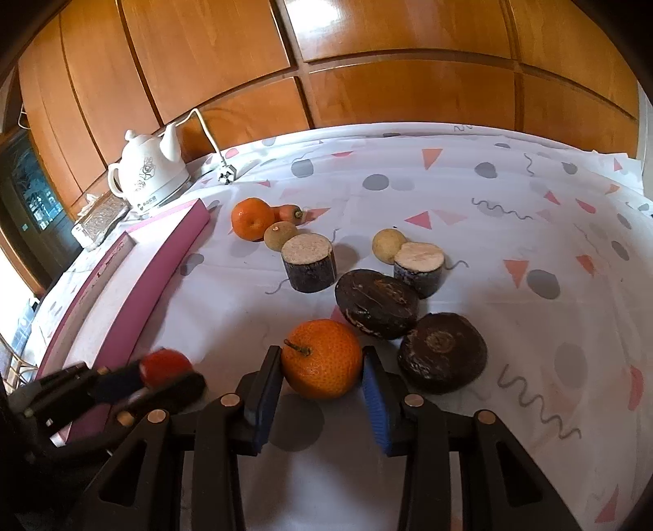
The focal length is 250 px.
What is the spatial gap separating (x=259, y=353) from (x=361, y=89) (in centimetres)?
42.4

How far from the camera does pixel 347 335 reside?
0.367ft

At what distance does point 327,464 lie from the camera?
94 mm

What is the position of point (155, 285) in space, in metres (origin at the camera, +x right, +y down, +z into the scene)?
(-0.153, 0.000, 0.197)

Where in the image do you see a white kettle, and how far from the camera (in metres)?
(149, 176), 0.368 metres

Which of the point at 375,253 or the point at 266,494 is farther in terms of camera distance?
the point at 375,253

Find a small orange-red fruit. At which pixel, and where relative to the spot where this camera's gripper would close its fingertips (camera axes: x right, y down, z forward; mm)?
[291,213], offset (-28, -103, 96)

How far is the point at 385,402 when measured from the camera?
7.7cm

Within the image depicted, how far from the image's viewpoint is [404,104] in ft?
1.06

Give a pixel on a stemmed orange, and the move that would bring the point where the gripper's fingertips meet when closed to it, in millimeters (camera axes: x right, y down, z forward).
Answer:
(321,360), offset (-1, -5, -27)

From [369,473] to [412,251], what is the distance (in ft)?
0.41

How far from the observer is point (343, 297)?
127 mm

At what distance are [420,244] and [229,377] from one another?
14.5 centimetres

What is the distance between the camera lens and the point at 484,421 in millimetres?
61

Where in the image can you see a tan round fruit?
(280, 236)

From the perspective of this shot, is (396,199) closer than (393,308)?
No

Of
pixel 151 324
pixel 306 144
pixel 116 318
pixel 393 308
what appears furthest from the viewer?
pixel 306 144

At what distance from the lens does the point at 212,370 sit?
0.14 meters

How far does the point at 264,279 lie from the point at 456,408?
156mm

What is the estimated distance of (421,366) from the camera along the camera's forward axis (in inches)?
3.97

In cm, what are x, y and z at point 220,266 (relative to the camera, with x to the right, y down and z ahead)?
(-9.0, -1.7, 21.4)
